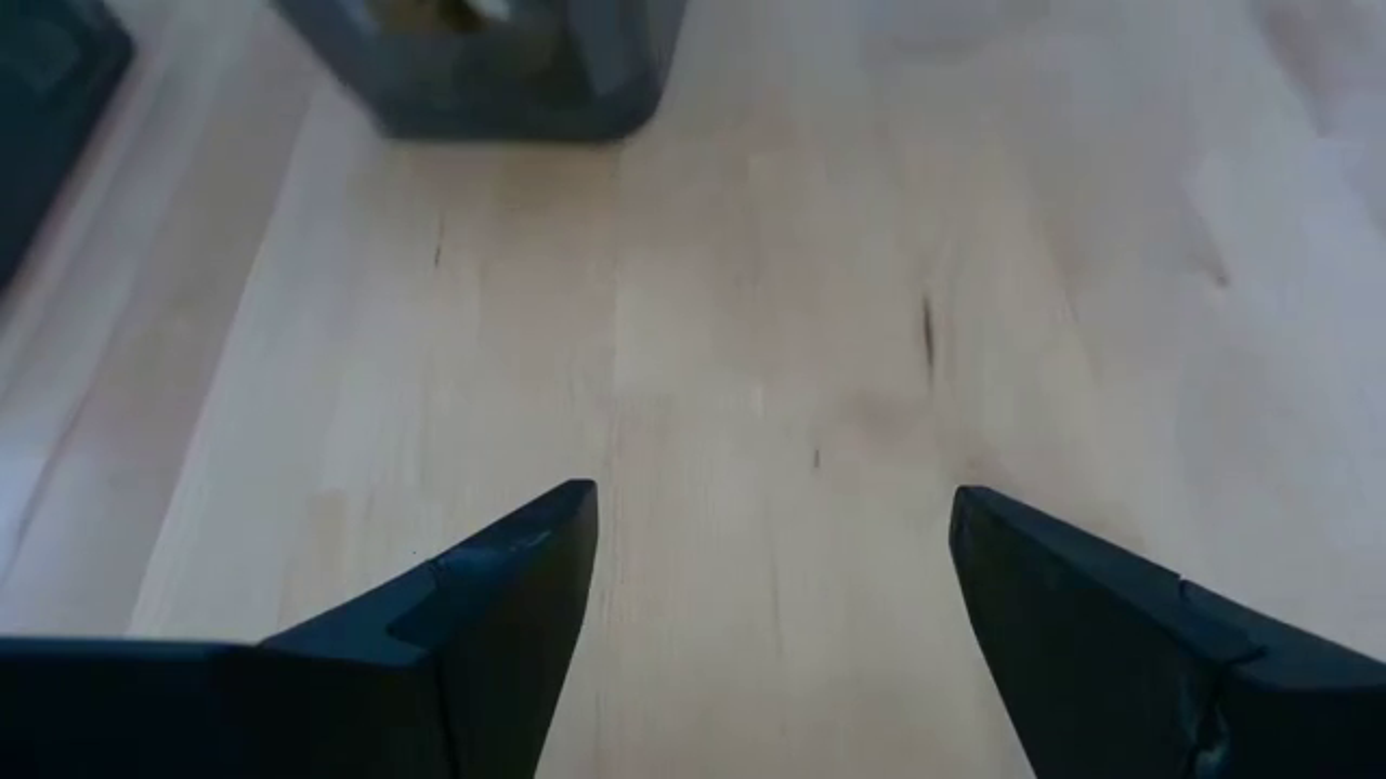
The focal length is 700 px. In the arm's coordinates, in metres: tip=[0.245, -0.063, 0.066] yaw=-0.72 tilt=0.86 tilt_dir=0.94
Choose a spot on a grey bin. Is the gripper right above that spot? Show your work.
Grey bin: at (551, 74)
Where the gripper would land: (773, 621)
Error right in the image ≈ -0.067 m
Error up in the image ≈ 0.181 m
Image right, in the arm's axes = (cos(yaw), sin(yaw)) = (cos(-0.72), sin(-0.72)) = (0.752, -0.659)
Image up, in the arm's axes = (-sin(yaw), cos(yaw)) = (0.659, 0.752)
Move = error right × image right + error up × image up = -0.067 × (0.752, -0.659) + 0.181 × (0.659, 0.752) = (0.069, 0.180) m
Target = tip + move = (0.245, -0.063) + (0.069, 0.180) = (0.314, 0.117) m
Distance to move = √(0.069² + 0.180²) = 0.193 m
Lined up (within 0.02 m)? 0.193 ≥ 0.02, so no
